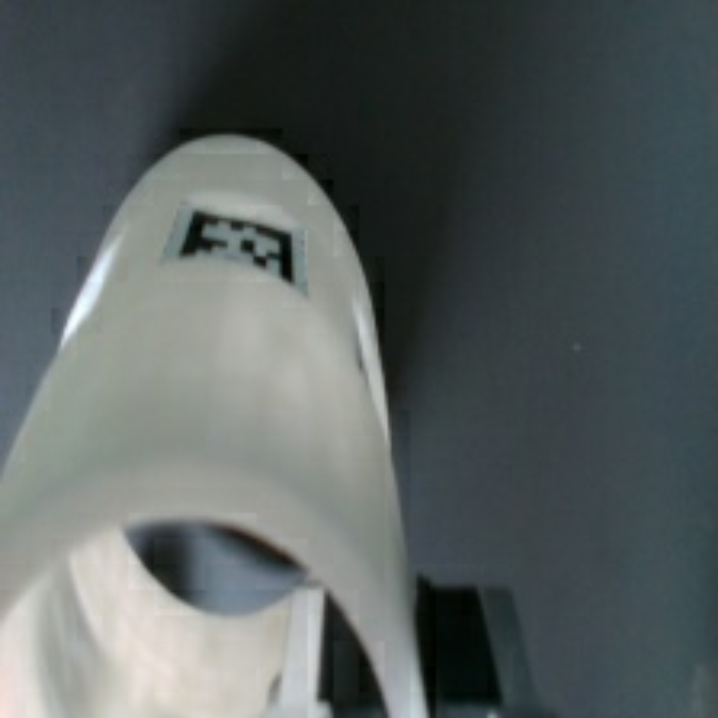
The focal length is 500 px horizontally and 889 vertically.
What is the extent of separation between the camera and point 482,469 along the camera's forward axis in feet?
0.543

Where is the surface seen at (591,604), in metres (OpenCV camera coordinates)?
(0.077, 0.048, 0.171)

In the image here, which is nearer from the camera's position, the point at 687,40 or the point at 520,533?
the point at 687,40

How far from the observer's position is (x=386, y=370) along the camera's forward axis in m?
0.161

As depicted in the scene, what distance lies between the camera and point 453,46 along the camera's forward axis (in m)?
0.147

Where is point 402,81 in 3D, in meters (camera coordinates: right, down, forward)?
(0.011, -0.045, 0.149)

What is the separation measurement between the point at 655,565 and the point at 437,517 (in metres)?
0.073

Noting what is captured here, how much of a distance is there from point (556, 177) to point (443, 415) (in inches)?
2.08

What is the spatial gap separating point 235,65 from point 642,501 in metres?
0.150

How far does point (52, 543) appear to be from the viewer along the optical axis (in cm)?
6.8

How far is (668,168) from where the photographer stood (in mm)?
150

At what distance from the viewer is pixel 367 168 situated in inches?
6.01

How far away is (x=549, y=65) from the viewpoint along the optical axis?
147mm

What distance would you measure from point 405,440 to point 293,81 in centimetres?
7.2

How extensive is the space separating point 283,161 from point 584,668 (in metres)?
0.138

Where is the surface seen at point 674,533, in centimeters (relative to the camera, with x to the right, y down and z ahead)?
(10.2, 3.3, 16.7)

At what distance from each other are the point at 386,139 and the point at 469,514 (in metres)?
0.074

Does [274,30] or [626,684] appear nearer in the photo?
[274,30]

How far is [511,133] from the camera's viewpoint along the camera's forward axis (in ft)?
0.492

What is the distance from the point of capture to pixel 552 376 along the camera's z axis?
0.160 m
